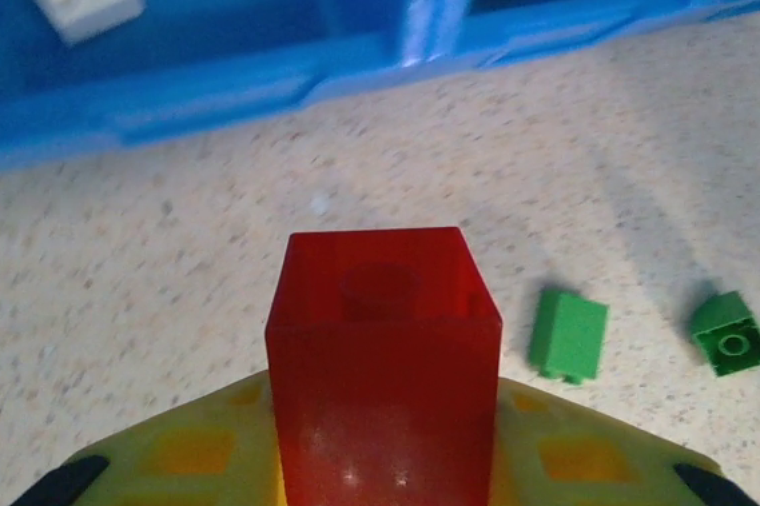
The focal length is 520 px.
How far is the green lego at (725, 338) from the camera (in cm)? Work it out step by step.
Actual size ≈ 3.1 cm
Edge pixels: (703, 351), (755, 321)
Apparent size = sqrt((755 - 703)^2 + (351 - 321)^2) = 60 px
Distance = focal length * actual size / apparent size = 520 * 3.1 / 60 = 26.9 cm
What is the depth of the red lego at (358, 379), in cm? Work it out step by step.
Actual size ≈ 3.1 cm
Edge pixels: (272, 383), (496, 374)
Apparent size = sqrt((496 - 272)^2 + (383 - 374)^2) = 224 px
Distance = focal length * actual size / apparent size = 520 * 3.1 / 224 = 7.2 cm
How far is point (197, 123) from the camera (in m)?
0.19
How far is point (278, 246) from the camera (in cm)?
22.6
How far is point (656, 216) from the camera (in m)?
0.30
